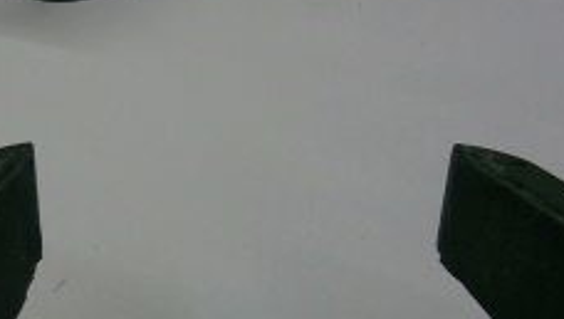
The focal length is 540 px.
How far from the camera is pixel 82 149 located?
22.7cm

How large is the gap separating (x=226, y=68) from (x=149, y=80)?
0.130 feet

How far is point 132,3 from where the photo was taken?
32.0 cm

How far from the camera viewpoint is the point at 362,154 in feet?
0.758

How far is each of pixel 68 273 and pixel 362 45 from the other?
0.186m

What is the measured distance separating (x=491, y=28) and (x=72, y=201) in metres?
0.231

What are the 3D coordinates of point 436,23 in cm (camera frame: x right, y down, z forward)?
(8.1, -7.3, 30.4)

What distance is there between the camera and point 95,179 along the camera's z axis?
0.215 metres

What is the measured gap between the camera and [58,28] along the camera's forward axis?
300mm

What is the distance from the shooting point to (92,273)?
184 mm

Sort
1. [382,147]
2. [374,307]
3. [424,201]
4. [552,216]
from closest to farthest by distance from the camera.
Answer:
[552,216], [374,307], [424,201], [382,147]

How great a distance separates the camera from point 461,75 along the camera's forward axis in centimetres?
27.1

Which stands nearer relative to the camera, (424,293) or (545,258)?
(545,258)

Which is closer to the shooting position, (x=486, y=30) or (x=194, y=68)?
(x=194, y=68)

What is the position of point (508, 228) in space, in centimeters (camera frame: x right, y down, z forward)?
(3.3, 1.0, 8.7)

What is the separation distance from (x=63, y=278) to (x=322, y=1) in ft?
0.719

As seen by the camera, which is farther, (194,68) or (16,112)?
(194,68)

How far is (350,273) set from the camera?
190 mm

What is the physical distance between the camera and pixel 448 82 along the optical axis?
0.267 m

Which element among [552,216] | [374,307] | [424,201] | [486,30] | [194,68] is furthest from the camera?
[486,30]

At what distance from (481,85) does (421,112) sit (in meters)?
0.036

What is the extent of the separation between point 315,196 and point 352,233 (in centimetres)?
2.1

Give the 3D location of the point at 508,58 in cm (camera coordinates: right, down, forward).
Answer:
(10.8, -5.0, 28.1)
